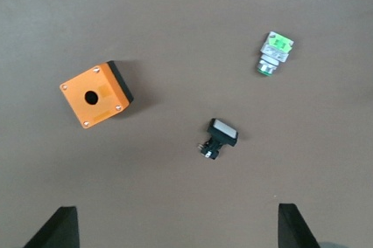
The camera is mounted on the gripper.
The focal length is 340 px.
Distance of the orange box @ column 95, row 95 from the gripper fingertips?
Options: 38.4 centimetres | 27.4 centimetres
38.4 centimetres
